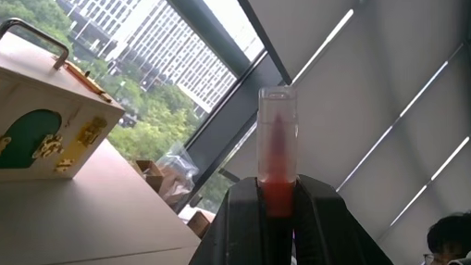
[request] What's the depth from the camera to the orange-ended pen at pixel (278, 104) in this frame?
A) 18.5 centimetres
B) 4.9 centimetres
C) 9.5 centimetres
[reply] C
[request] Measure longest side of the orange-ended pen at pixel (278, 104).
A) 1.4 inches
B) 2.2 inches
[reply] A
